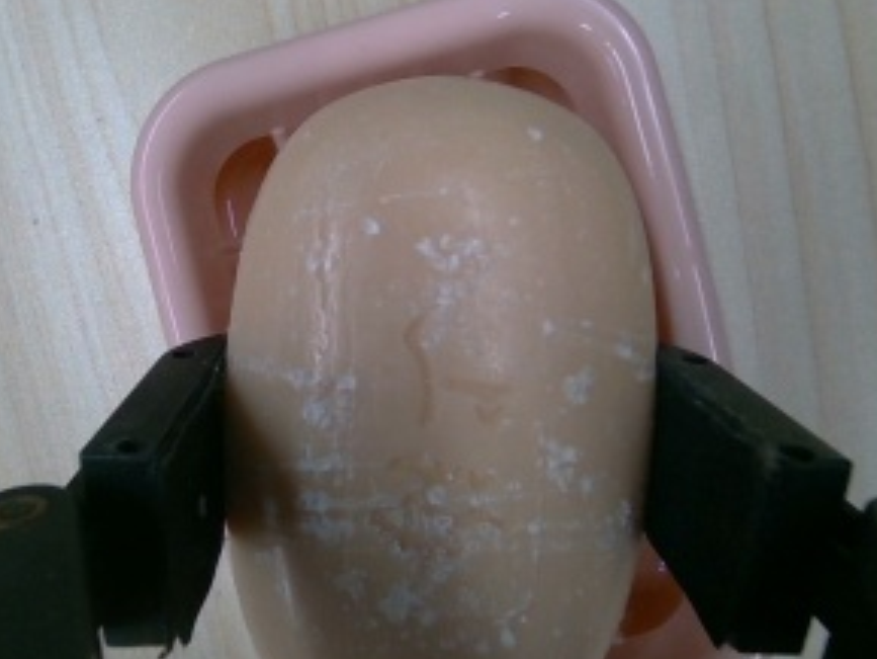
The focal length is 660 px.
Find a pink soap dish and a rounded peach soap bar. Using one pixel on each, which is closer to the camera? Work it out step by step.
Pink soap dish: at (532, 31), depth ≈ 10.1 cm
Rounded peach soap bar: at (441, 372), depth ≈ 7.2 cm
Comparison: 7.2 < 10.1
Closer: rounded peach soap bar
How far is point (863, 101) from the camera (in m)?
0.128
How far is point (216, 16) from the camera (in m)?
0.136
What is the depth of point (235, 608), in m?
0.144
